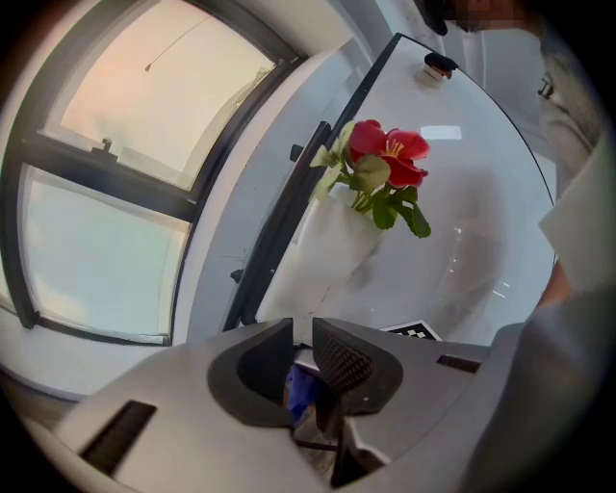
Which of the surface at 284,261 or the surface at 414,147 is the shorter distance from the camera?
the surface at 414,147
Which of the surface at 347,301 or the surface at 404,161 is the shorter distance from the camera?
the surface at 404,161
Which of the surface at 261,208 or the surface at 385,321 is the shorter distance from the camera?
the surface at 385,321
What distance is the surface at 236,288 from the camera at (meters)?
0.196m
If you stretched a string from the surface at 414,147 straight to the surface at 347,301, how long would it be (meters)?
0.197m
